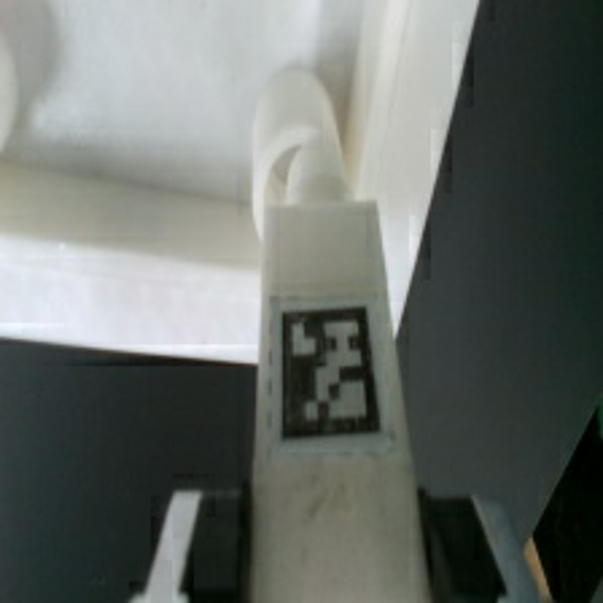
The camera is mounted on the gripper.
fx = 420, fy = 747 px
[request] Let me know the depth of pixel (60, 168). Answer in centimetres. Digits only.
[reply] 16.1
